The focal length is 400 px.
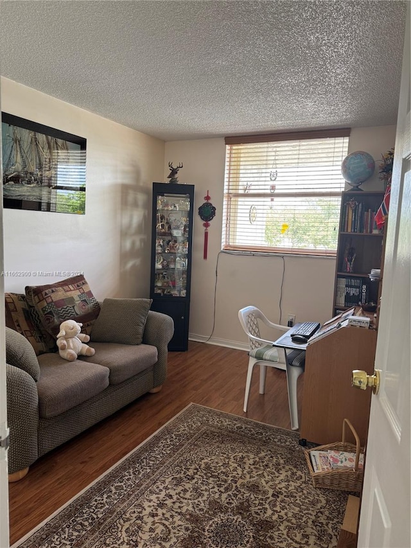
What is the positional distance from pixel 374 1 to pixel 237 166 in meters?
2.89

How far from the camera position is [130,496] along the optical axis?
2090 millimetres

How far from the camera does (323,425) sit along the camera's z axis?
2.61 metres

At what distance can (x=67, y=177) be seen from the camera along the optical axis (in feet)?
12.1

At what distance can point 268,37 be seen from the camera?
7.31 feet

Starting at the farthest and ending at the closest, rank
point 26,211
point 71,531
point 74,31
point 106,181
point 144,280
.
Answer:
point 144,280 > point 106,181 > point 26,211 > point 74,31 > point 71,531

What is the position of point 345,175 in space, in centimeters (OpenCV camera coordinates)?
(135, -95, 385)

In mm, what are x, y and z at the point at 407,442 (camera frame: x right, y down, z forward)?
(363, 304, 718)

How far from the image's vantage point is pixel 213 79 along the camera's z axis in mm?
2873

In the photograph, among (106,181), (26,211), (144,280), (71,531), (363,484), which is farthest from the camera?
(144,280)

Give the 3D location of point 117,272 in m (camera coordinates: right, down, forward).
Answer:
(-0.99, -0.02, 4.48)

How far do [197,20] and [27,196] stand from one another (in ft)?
6.61

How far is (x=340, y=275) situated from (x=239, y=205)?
1485mm

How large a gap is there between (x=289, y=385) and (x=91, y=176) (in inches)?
107

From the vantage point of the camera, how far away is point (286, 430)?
9.34 ft

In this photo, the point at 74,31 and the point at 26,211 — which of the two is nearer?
the point at 74,31

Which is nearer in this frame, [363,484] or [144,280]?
[363,484]

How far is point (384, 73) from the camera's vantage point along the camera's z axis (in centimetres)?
265

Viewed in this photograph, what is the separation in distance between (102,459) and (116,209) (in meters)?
2.70

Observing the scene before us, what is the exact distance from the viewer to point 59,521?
190 centimetres

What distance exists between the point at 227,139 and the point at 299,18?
2.64m

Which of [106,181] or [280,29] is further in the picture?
[106,181]

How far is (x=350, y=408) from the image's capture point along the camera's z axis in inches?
99.7
